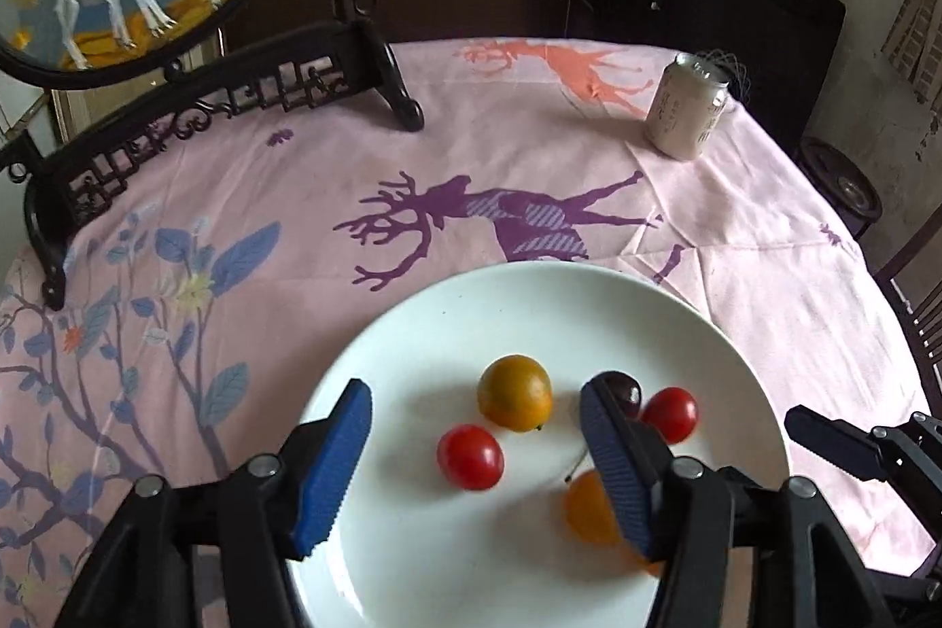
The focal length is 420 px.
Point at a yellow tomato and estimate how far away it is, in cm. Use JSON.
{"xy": [514, 394], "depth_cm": 18.0}
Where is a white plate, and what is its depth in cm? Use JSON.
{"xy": [445, 607], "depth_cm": 14.8}
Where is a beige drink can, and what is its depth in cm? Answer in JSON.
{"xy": [689, 108], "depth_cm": 30.6}
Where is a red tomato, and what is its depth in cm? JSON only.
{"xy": [471, 457], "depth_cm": 16.8}
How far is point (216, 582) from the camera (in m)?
0.14
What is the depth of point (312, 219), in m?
0.28
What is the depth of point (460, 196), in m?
0.30
